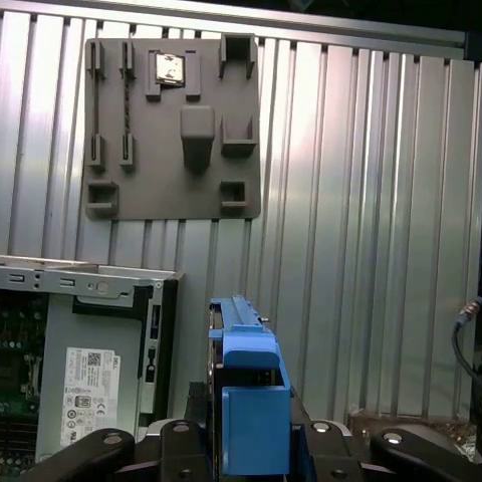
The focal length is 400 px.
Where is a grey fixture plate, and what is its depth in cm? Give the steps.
Location: (173, 146)
Opposite edges: (168, 39), (172, 218)
Apparent size = √((172 - 168)² + (218 - 39)²) = 179 px
Physical size ≈ 21.6 cm
Distance = focal length × physical size / apparent size = 400 × 21.6 / 179 = 48.3 cm
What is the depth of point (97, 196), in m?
0.45
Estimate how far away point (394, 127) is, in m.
0.50
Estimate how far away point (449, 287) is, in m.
0.49
